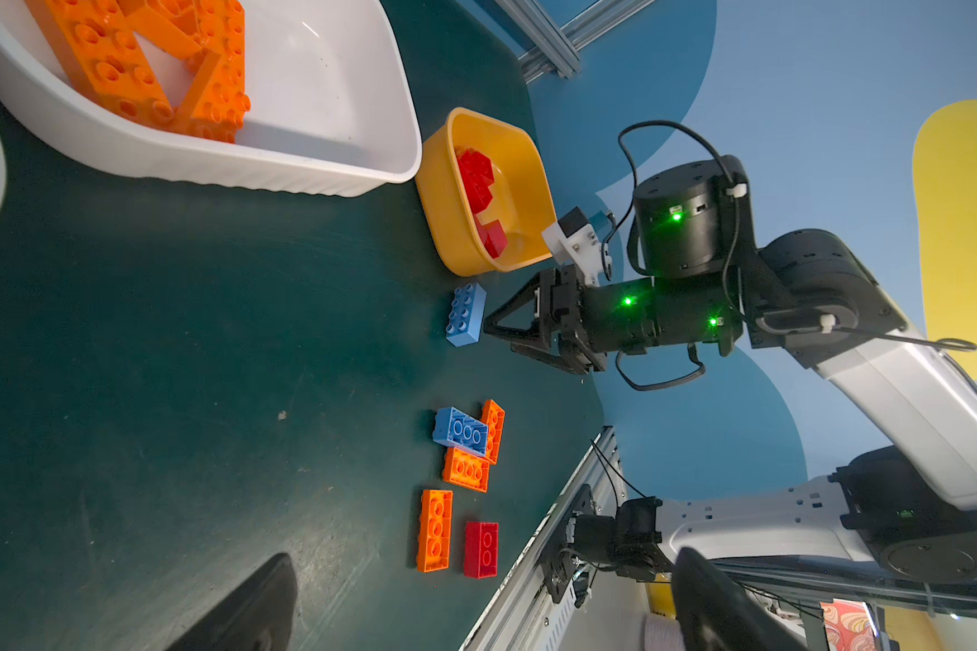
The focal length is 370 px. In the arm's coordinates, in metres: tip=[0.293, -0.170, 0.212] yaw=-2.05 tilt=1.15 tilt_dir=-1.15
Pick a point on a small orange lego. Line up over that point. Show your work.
Small orange lego: pixel (437, 501)
Where the gripper would land: (192, 509)
Gap right in the image ≈ 0.192 m
Gap up in the image ≈ -0.006 m (measured parallel to the ground, though from here the point appears above the landing spot)
Image right, in the arm's axes = (cos(yaw), sin(yaw)) = (cos(-2.05), sin(-2.05)) = (-0.461, -0.887)
Image up, in the arm's axes = (-sin(yaw), cos(yaw)) = (0.887, -0.461)
Move = gap right × image right + gap up × image up = 0.192 × (-0.461, -0.887) + (-0.006) × (0.887, -0.461) = (-0.094, -0.168) m
Target = tip + move = (0.293, -0.170) + (-0.094, -0.168) = (0.199, -0.338) m
Length of the move = √((-0.094)² + (-0.168)²) = 0.193 m
Lined up before moving (within 0.02 m)? 0.193 ≥ 0.02, so no
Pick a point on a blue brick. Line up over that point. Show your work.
Blue brick: pixel (470, 296)
Where the gripper would land: (192, 509)
Gap right in the image ≈ 0.212 m
Gap up in the image ≈ 0.189 m
Image right, in the arm's axes = (cos(yaw), sin(yaw)) = (cos(-2.05), sin(-2.05)) = (-0.461, -0.887)
Image up, in the arm's axes = (-sin(yaw), cos(yaw)) = (0.887, -0.461)
Move = gap right × image right + gap up × image up = 0.212 × (-0.461, -0.887) + 0.189 × (0.887, -0.461) = (0.070, -0.275) m
Target = tip + move = (0.293, -0.170) + (0.070, -0.275) = (0.363, -0.445) m
Length of the move = √(0.070² + (-0.275)²) = 0.284 m
Lined up before moving (within 0.02 m)? 0.284 ≥ 0.02, so no
